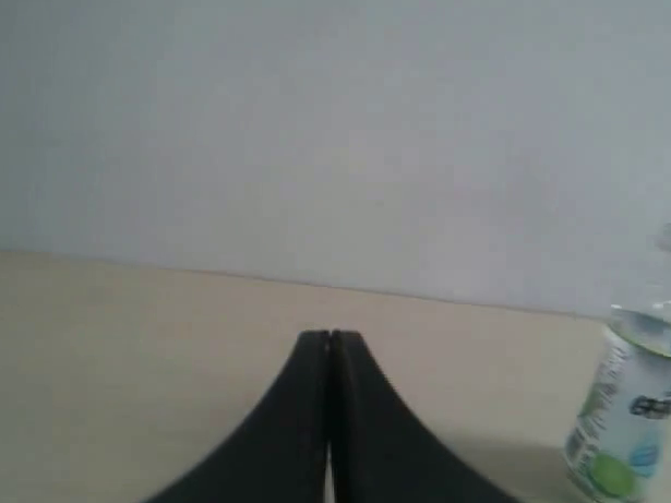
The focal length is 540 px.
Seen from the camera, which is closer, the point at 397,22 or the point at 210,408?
the point at 210,408

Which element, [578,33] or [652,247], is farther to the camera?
[652,247]

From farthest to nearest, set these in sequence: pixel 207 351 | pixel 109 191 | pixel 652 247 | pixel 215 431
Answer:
pixel 652 247
pixel 109 191
pixel 207 351
pixel 215 431

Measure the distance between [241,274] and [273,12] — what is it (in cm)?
31.9

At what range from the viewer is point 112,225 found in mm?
651

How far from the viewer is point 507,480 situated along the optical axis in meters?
0.44

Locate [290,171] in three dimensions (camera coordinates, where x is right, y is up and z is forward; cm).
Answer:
(-5.3, 9.4, 62.8)

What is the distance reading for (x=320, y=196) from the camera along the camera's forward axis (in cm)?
64.7

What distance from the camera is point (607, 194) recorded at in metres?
0.68

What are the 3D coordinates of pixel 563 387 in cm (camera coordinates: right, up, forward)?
(24.1, -14.4, 58.3)

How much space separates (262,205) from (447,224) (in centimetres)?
23.3

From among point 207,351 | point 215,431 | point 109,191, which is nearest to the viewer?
point 215,431

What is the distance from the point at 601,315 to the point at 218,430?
566 mm

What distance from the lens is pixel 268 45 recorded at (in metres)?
0.56

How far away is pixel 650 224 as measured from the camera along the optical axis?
703 mm

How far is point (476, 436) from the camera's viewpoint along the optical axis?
19.15 inches

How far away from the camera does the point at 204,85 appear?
57.4cm

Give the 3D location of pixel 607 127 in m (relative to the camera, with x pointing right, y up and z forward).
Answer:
(0.317, 0.146, 0.631)

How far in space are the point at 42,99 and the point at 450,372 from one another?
523mm

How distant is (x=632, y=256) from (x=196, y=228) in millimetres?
570

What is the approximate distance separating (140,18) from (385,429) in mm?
569

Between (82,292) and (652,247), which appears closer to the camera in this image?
(82,292)

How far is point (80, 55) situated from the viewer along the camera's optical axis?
55.1cm
